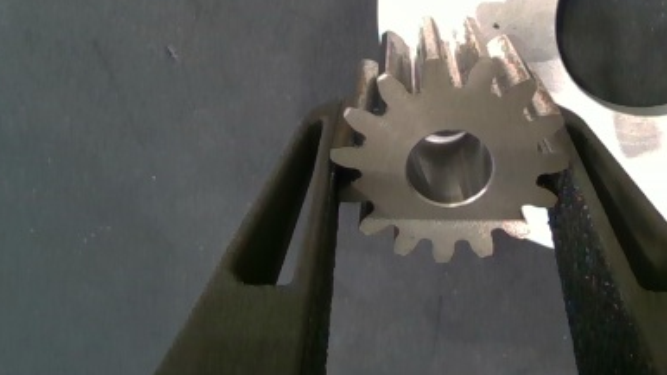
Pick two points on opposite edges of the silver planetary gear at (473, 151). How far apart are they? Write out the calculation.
Actual size ~ 3.4 cm
Edge pixels: (359, 107), (538, 176)
Size in pixels = sqrt((538 - 359)**2 + (176 - 107)**2) = 192 px
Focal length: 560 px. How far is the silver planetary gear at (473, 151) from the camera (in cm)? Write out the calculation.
Depth = focal length * actual size / size in pixels = 560 * 3.4 / 192 = 9.9 cm
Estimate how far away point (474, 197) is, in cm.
10.3
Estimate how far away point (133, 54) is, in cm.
15.5
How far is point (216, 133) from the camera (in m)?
0.162
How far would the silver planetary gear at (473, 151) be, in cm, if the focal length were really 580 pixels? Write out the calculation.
Depth = focal length * actual size / size in pixels = 580 * 3.4 / 192 = 10.3 cm
